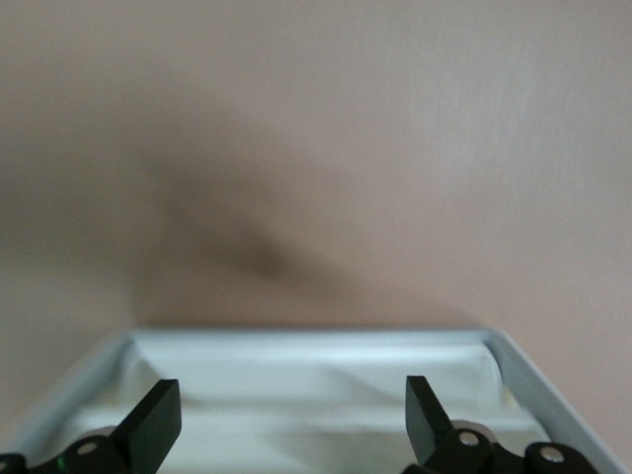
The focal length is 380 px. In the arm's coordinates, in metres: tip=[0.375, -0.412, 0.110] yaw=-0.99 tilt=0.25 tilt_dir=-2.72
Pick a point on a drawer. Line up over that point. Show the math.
Drawer: at (306, 380)
Going straight down, the gripper lands at: (310, 276)
Gap right in the image ≈ -0.003 m
Gap up in the image ≈ -0.069 m
Image right, in the arm's axes = (cos(yaw), sin(yaw)) = (cos(-0.99), sin(-0.99)) = (0.549, -0.836)
Image up, in the arm's axes = (-sin(yaw), cos(yaw)) = (0.836, 0.549)
Move = gap right × image right + gap up × image up = -0.003 × (0.549, -0.836) + (-0.069) × (0.836, 0.549) = (-0.059, -0.035) m
Target = tip + move = (0.375, -0.412) + (-0.059, -0.035) = (0.316, -0.447) m
Distance to move = √((-0.059)² + (-0.035)²) = 0.069 m
Lined up before the move (within 0.02 m)? 0.069 ≥ 0.02, so no
